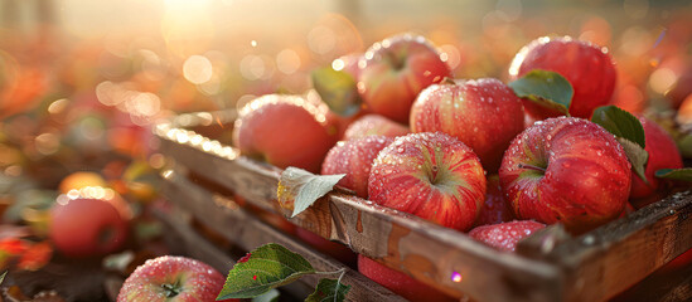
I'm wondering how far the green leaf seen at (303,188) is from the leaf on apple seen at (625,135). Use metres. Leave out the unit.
0.211
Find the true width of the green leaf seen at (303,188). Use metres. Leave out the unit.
0.026
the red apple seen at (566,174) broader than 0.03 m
Yes
